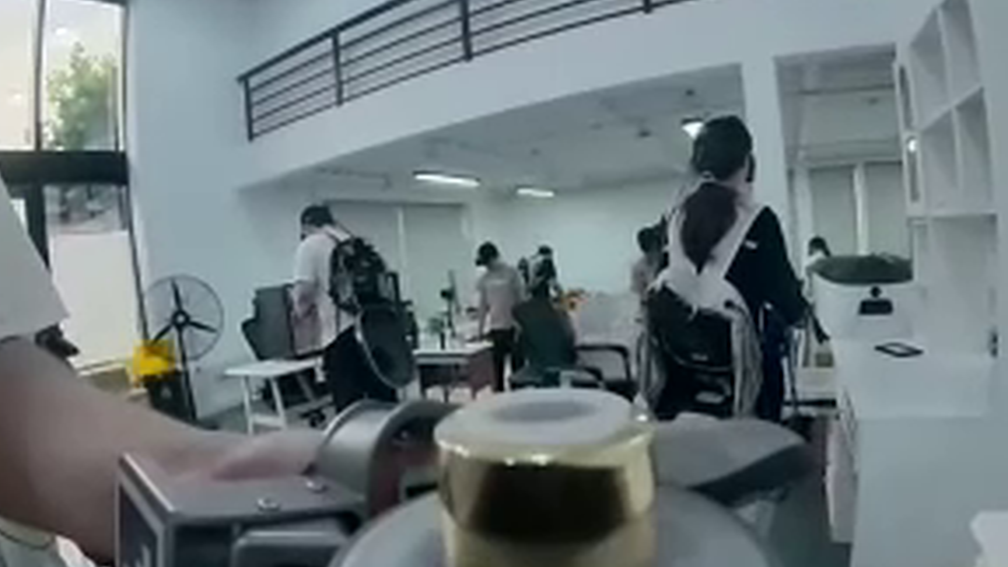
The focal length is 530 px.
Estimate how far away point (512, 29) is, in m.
3.796
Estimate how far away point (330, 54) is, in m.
4.576
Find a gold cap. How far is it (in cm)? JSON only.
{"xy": [547, 474], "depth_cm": 7.3}
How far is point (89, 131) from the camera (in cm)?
389.6
